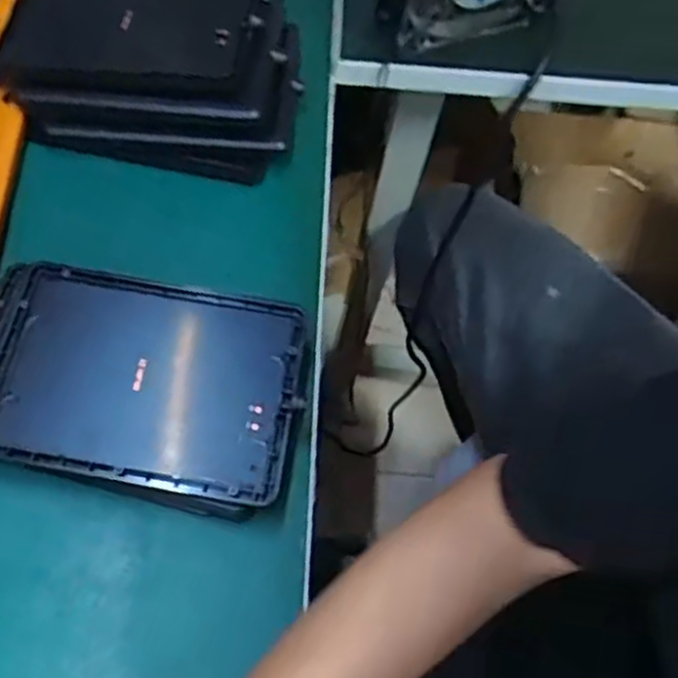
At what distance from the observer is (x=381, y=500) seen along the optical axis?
3.966 ft

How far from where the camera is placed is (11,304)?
0.416m

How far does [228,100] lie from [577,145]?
2.767 ft

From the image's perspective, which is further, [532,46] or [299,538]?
[532,46]

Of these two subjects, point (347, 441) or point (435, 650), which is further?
point (347, 441)

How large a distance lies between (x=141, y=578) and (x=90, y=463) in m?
0.065

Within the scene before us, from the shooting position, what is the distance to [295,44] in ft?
1.697

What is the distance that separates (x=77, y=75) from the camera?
0.459m

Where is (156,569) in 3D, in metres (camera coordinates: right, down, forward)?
(-0.095, 0.120, 0.375)

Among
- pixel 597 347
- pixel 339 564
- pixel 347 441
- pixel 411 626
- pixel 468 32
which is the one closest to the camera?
pixel 411 626

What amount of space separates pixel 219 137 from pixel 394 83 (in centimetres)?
14.4

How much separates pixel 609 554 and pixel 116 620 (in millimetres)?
433

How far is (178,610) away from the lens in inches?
14.39

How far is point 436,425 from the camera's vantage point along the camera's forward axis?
1138 millimetres

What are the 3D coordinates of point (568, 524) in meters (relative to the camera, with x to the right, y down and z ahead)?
(0.190, 0.155, 0.638)

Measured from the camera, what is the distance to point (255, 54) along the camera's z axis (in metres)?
0.477

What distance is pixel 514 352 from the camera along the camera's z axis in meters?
0.625

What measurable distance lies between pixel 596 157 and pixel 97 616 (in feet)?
3.584

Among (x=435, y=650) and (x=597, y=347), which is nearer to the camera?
(x=435, y=650)

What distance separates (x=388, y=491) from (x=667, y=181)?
0.632 metres

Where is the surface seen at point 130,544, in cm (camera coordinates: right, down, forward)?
(-11.0, 10.9, 38.1)

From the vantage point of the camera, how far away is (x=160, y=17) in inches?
18.97

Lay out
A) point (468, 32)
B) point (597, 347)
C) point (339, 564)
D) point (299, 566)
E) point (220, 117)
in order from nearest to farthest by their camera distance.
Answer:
point (299, 566)
point (220, 117)
point (468, 32)
point (597, 347)
point (339, 564)
